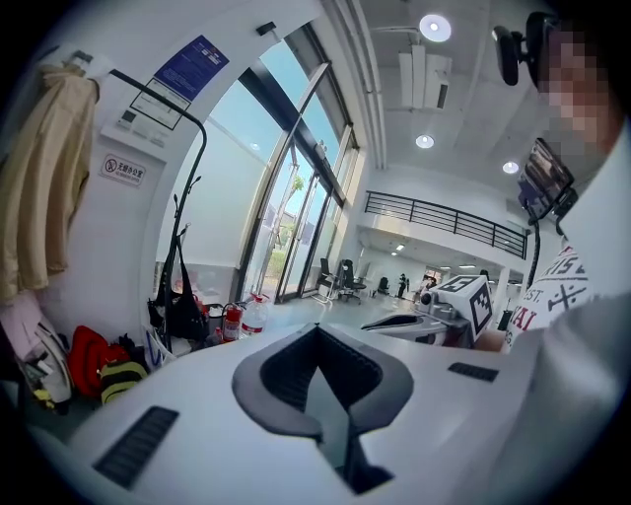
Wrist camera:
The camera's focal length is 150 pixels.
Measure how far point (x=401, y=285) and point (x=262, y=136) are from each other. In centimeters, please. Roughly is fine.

590 centimeters.

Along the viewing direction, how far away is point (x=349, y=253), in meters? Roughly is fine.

4.71 meters.

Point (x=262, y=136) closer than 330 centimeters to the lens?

Yep.

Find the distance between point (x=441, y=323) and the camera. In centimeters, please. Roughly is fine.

14 centimeters.

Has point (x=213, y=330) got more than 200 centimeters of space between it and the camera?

Nope.

